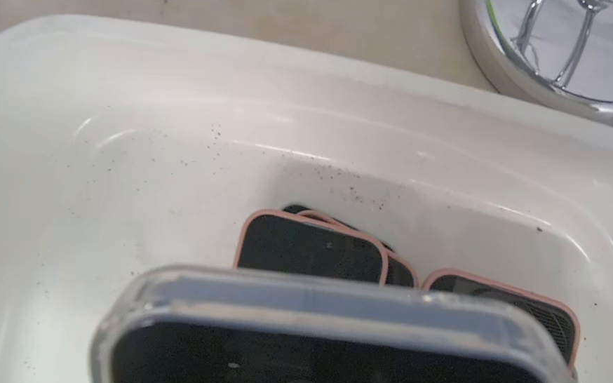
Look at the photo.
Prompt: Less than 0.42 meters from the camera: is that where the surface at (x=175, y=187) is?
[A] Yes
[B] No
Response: A

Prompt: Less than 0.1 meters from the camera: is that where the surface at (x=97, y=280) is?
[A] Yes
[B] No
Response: B

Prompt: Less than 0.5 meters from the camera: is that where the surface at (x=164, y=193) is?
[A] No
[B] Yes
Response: B

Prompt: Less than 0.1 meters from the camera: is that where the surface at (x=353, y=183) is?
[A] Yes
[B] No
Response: B

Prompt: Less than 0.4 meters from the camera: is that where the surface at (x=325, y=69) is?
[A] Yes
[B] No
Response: A

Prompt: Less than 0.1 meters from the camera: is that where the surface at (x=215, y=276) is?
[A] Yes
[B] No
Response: A

